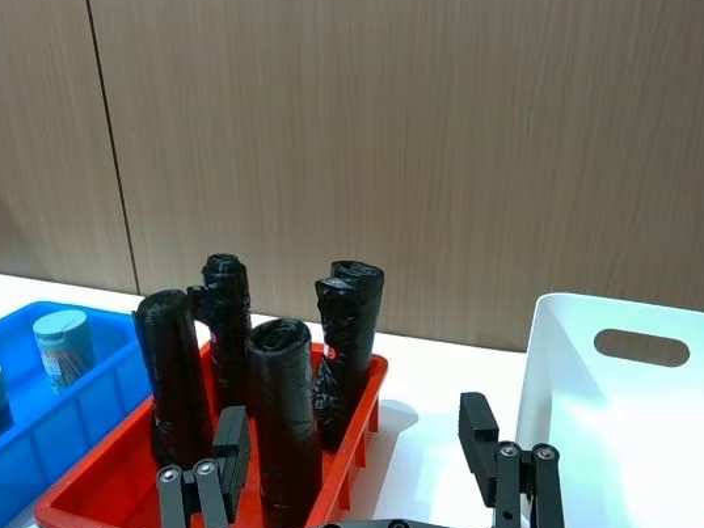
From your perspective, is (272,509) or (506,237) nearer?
(272,509)

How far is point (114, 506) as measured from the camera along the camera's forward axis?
0.376 metres

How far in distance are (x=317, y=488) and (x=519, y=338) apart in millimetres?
331

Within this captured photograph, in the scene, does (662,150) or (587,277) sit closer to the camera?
(662,150)

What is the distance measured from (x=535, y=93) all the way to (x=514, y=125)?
35 mm

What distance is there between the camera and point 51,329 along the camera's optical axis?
1.637ft

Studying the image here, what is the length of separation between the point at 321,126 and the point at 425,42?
0.472 ft

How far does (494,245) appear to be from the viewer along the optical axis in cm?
57.4

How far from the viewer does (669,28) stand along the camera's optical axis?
0.449 m

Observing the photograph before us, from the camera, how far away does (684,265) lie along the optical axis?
520mm

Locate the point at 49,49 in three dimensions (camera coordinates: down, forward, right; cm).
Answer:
(-27.9, 65.0, -39.2)

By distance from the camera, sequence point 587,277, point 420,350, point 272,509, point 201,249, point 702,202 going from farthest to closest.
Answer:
point 201,249 → point 420,350 → point 587,277 → point 702,202 → point 272,509

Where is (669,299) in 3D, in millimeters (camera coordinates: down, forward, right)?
(37, 537, 329)

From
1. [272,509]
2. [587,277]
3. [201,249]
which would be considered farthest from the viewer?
[201,249]

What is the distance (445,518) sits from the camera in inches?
15.59

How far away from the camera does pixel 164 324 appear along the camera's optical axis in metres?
0.362

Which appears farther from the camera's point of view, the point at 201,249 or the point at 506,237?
the point at 201,249

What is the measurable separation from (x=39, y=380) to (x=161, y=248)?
0.760ft

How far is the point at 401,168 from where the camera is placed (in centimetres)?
57.3

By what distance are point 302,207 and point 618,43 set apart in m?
0.368

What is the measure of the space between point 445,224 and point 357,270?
0.634 feet

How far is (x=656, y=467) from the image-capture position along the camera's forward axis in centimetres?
43.7

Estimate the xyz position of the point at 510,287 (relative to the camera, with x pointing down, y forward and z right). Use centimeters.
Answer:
(2.6, 58.7, 17.9)
